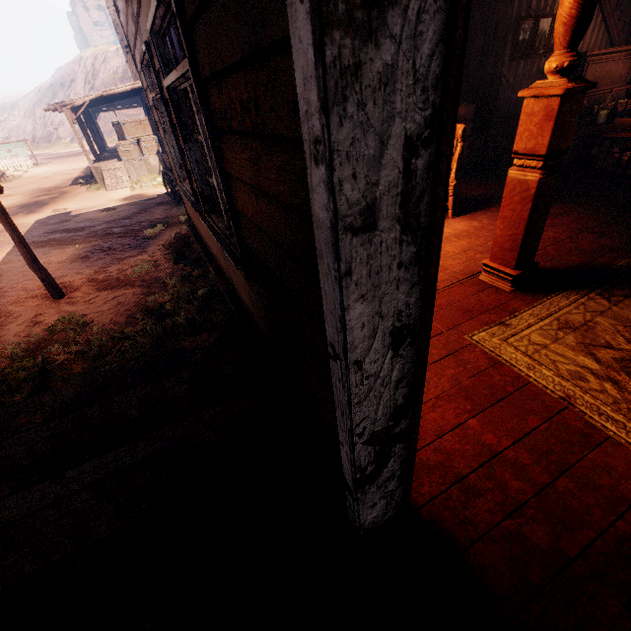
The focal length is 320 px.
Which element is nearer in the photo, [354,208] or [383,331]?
[354,208]

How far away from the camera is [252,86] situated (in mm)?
1071

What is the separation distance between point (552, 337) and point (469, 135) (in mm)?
5991

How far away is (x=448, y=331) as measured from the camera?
108 inches

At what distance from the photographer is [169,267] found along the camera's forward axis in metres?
7.06

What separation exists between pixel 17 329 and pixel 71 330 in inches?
45.6

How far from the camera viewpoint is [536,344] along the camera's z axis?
246 cm

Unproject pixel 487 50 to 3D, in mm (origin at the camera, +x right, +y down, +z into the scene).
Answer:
(3515, -5408, 6445)

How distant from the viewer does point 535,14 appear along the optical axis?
602 cm

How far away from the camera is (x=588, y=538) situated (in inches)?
57.6

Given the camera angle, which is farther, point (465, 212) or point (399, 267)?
point (465, 212)

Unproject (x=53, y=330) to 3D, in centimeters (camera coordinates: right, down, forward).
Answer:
(-441, 26, 531)

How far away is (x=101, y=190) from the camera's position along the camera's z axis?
15.8 metres

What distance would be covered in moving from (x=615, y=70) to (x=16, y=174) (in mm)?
38475

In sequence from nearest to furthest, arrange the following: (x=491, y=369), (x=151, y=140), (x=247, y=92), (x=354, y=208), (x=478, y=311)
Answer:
(x=354, y=208) → (x=247, y=92) → (x=491, y=369) → (x=478, y=311) → (x=151, y=140)

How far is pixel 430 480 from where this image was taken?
175 cm

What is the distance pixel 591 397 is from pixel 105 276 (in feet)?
27.3

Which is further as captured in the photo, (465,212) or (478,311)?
(465,212)

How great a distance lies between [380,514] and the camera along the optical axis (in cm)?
152

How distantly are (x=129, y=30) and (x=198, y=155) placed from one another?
2.75 metres

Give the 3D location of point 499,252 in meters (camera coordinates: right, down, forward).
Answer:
(1.81, -0.62, 3.11)

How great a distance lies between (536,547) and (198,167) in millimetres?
3610

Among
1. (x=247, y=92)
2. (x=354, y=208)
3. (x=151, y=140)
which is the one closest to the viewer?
(x=354, y=208)
